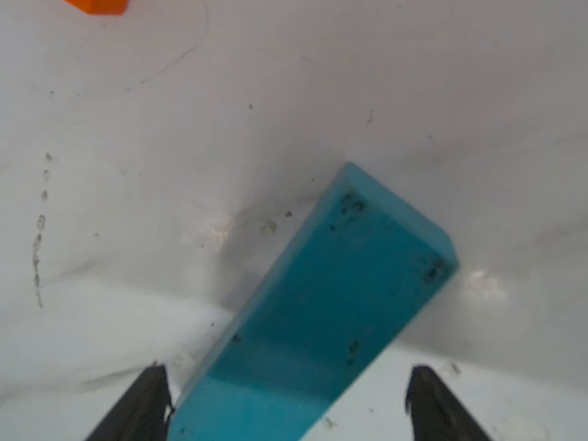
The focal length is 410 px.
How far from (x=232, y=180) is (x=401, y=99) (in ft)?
0.147

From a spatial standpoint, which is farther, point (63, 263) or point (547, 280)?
point (63, 263)

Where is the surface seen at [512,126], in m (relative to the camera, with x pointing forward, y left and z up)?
(0.087, -0.047, 0.019)

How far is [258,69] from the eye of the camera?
9.0cm

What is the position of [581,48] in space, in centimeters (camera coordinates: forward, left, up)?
(7.9, -5.7, 3.2)

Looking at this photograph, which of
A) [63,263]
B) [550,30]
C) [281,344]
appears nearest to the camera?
[550,30]

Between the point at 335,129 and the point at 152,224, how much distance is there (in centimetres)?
5.6

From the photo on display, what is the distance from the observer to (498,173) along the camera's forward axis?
0.301ft

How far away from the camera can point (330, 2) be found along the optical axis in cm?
8.2

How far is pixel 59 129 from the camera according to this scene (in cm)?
10.4

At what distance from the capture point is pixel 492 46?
0.266ft

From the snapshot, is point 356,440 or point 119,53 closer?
point 119,53

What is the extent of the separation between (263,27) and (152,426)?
8.5 centimetres

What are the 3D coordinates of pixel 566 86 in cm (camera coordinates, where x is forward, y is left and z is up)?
(8.2, -5.6, 2.6)

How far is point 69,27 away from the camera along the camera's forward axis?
92 millimetres

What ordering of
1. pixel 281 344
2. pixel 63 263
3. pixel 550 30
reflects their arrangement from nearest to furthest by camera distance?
1. pixel 550 30
2. pixel 281 344
3. pixel 63 263

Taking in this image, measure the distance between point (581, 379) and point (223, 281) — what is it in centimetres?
9.5

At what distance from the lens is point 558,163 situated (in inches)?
3.50

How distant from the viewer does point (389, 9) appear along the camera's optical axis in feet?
0.266

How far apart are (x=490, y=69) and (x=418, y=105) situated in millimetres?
16

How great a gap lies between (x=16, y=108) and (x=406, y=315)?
109 mm

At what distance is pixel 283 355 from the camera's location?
10.1 centimetres
